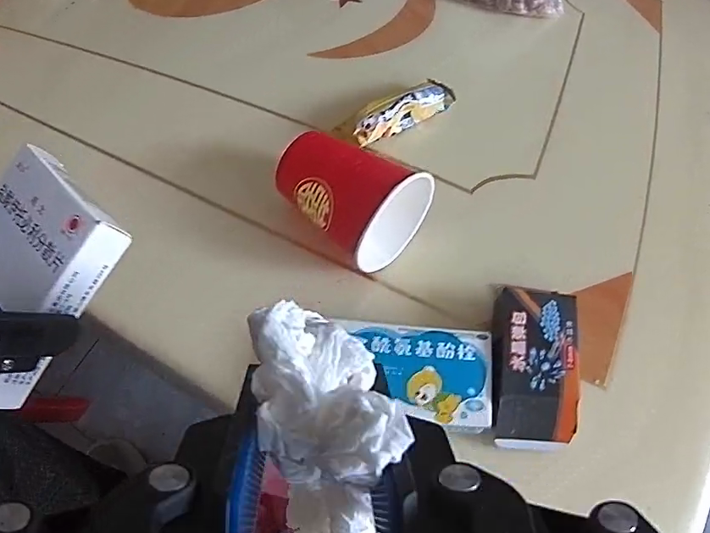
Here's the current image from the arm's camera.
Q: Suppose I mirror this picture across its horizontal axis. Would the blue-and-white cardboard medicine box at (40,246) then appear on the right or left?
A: left
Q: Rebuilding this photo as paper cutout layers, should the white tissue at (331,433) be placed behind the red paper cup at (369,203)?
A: no
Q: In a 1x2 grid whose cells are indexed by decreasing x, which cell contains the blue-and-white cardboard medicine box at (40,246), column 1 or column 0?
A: column 1
